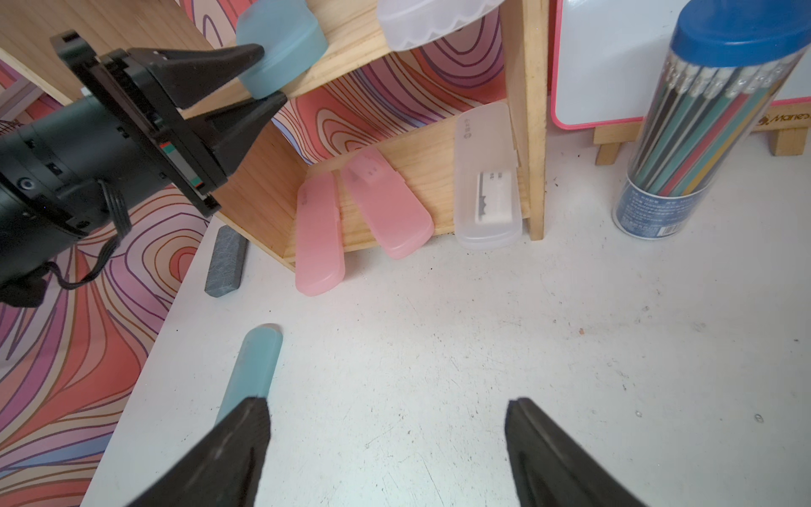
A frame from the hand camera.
Gripper aimed at the pink case at (395, 215), within 0.02m? No
How much does the wrist need to advance for the fingertips to be even with the pink case at (395, 215)? Approx. 0.31m
